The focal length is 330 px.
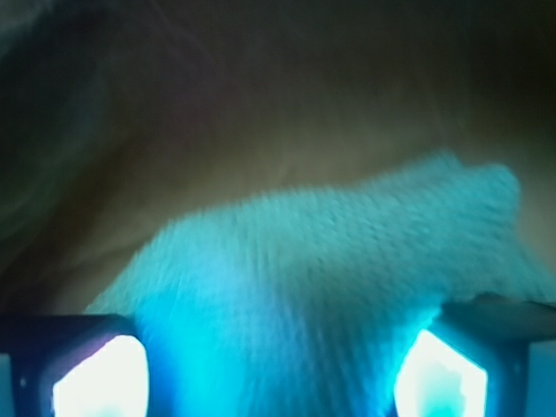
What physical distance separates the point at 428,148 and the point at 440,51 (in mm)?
26

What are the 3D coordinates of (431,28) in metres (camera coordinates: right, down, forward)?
(0.040, -0.047, 0.084)

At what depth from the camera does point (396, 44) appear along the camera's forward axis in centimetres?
8.5

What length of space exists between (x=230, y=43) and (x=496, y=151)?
77mm

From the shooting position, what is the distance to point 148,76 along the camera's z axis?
8.3cm

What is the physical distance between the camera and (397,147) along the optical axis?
0.091m

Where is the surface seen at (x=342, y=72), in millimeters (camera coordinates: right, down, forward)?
(17, -36, 87)

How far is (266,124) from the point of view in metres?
0.088

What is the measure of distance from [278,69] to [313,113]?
15mm

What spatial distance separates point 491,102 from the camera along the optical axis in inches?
3.52

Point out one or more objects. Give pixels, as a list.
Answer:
- blue cloth (321, 287)

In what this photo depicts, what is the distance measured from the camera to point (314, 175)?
0.288 feet

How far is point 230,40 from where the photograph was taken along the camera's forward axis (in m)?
0.082

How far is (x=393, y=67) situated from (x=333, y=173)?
32 mm

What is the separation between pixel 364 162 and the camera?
0.294 ft
